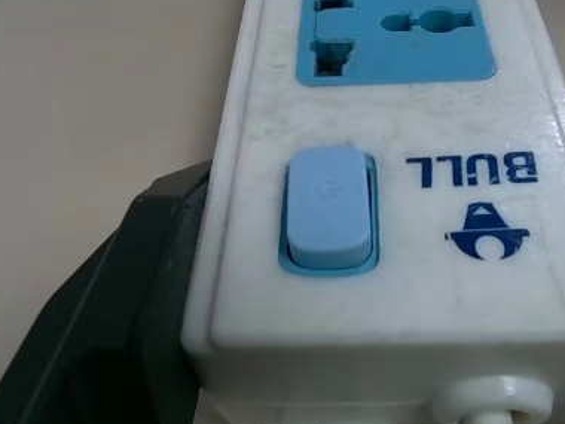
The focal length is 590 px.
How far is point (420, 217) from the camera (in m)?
0.076
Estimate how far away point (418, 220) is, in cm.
7.6
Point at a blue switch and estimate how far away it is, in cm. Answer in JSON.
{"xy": [329, 223], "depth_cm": 7.2}
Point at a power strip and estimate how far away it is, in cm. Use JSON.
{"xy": [415, 265], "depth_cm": 7.2}
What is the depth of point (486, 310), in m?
0.068
